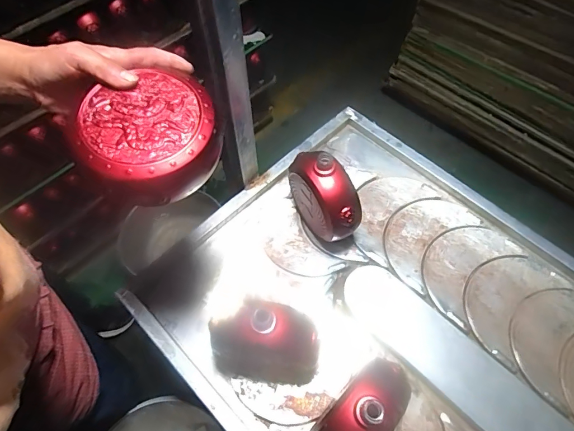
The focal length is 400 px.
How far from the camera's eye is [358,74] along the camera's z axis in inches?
67.39

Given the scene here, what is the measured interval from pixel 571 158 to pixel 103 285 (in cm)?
155.2

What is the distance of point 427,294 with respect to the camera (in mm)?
617

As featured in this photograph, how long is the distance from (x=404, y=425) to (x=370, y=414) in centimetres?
17.0

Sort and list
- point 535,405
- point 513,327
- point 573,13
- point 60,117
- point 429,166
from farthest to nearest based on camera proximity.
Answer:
1. point 573,13
2. point 60,117
3. point 429,166
4. point 513,327
5. point 535,405

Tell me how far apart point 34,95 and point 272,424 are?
0.471 m

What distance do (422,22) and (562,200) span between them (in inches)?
31.87

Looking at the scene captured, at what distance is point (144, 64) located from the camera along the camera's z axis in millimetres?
397

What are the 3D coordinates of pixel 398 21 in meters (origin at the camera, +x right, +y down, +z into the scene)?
(0.400, -0.695, 1.438)

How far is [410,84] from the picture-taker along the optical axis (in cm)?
159.3

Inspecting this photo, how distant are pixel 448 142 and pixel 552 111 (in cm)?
41.4

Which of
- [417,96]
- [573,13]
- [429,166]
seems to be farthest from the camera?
[417,96]

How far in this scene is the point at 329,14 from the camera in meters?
1.601

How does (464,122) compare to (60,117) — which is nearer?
(60,117)

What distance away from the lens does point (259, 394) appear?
0.548 meters

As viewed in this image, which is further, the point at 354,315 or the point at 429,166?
the point at 429,166

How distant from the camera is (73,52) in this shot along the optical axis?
1.198 ft

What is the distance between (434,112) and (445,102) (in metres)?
0.078

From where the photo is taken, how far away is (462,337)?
0.577 m

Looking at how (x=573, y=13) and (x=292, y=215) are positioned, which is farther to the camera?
(x=573, y=13)

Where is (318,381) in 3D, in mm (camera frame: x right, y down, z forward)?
(44, 233, 564)

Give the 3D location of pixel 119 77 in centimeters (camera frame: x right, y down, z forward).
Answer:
(-15.4, -12.7, 36.8)

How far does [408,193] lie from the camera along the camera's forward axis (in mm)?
708
